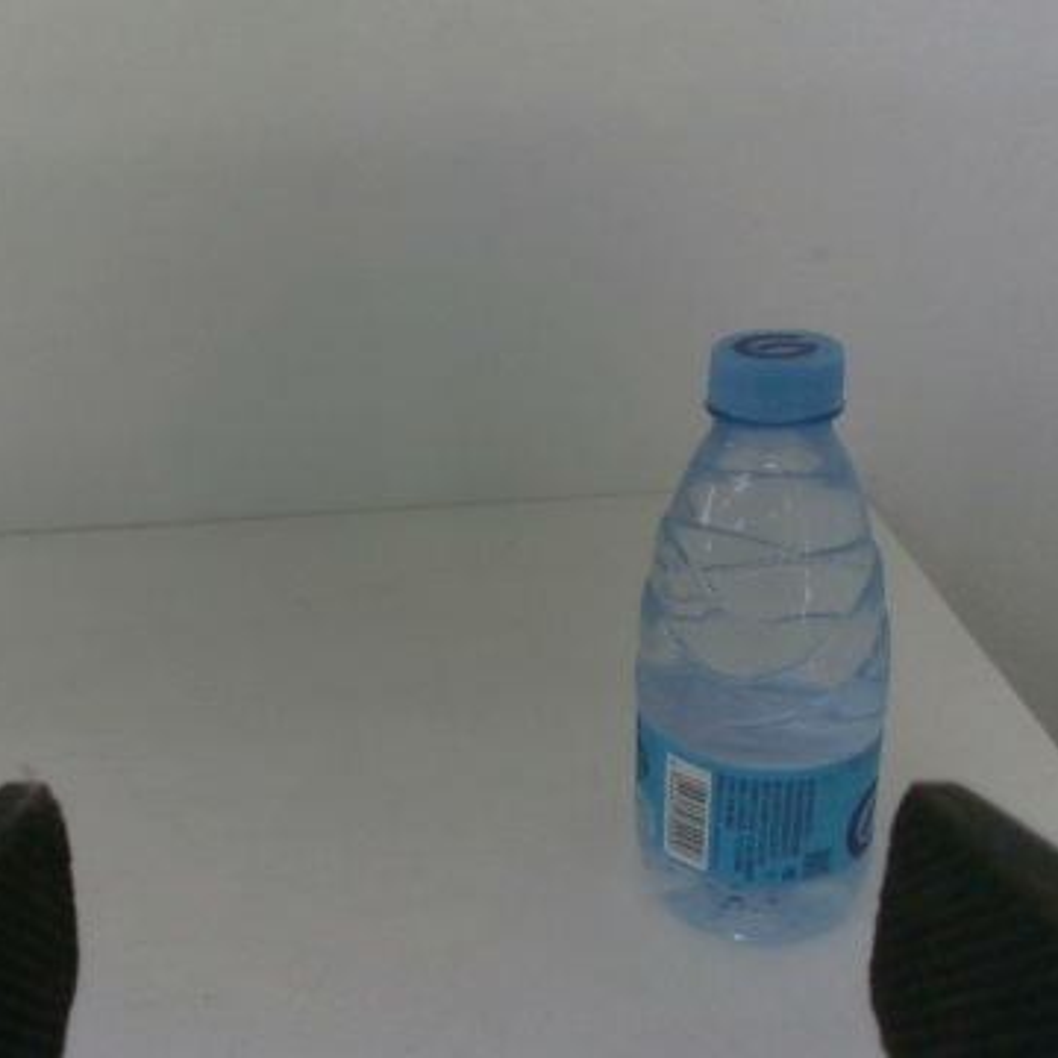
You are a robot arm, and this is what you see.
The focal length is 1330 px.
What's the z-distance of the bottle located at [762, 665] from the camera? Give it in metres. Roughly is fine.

0.34

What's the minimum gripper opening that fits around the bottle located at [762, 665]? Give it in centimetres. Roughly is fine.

6

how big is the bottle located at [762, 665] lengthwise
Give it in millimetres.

165

